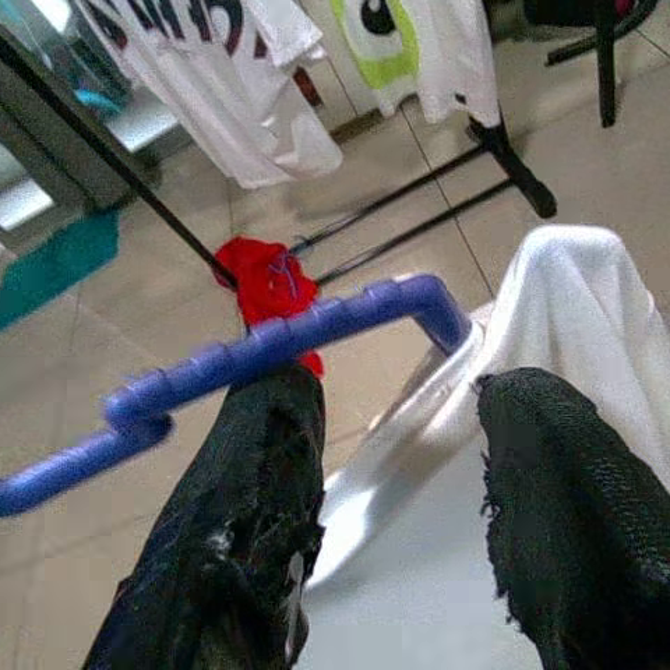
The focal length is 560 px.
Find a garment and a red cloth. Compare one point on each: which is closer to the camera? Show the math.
Garment: pixel (427, 48), depth ≈ 88.7 cm
Red cloth: pixel (275, 286), depth ≈ 114.9 cm
Depths: 88.7 < 114.9
Answer: garment
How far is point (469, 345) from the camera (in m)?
0.12
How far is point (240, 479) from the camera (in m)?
0.06
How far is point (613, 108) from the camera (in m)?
1.07
